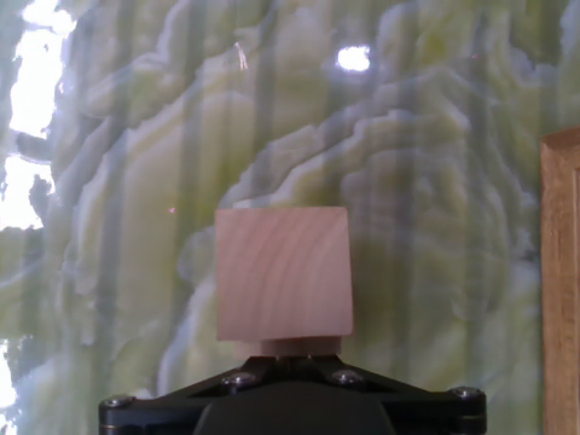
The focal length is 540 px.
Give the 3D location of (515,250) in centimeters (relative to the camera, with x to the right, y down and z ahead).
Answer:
(12.4, 1.8, 29.9)

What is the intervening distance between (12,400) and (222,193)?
15.5 cm

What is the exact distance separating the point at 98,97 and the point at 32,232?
0.082 m

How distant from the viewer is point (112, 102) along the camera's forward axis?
1.004ft

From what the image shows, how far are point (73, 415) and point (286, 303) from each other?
0.188 metres

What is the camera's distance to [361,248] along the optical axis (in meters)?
0.300

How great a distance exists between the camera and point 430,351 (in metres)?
0.295

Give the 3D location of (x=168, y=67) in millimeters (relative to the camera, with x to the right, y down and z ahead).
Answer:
(-68, -84, 307)

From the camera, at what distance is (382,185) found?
0.990 ft

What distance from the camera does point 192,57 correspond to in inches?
12.10

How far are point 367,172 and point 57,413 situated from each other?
211 mm

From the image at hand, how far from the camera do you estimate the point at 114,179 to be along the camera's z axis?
30.3 cm

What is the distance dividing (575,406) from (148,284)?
0.228 metres

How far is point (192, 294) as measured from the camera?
0.980 ft

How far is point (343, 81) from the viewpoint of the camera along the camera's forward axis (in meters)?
0.306

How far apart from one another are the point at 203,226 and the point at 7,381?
131 mm

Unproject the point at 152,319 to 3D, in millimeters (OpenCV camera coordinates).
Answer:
(-74, 55, 298)

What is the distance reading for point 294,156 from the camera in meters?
0.303
